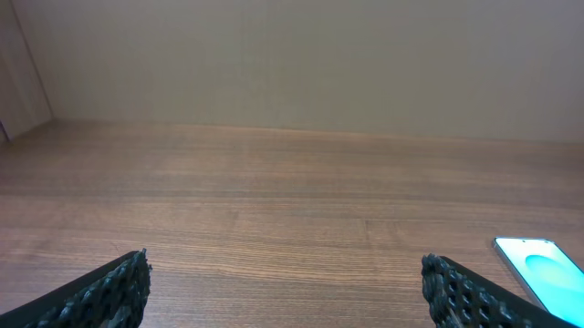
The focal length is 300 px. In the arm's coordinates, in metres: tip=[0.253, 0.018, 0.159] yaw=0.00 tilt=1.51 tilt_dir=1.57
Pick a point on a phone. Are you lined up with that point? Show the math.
Phone: at (548, 273)
Spot straight below the gripper: below the picture
Offset right in the picture ≈ 0.274 m
Offset up in the picture ≈ 0.146 m
Picture right, in the arm's axes = (cos(yaw), sin(yaw)) = (cos(0.00), sin(0.00)) = (1.000, 0.000)
Picture up, in the arm's axes = (-sin(yaw), cos(yaw)) = (0.000, 1.000)
Move = offset right * picture right + offset up * picture up = 0.274 * (1.000, 0.000) + 0.146 * (0.000, 1.000) = (0.274, 0.146) m
Goal = tip + move = (0.253, 0.018) + (0.274, 0.146) = (0.527, 0.164) m
Distance to move = sqrt(0.274^2 + 0.146^2) = 0.310 m
Lined up (within 0.02 m)? 0.310 >= 0.02, so no
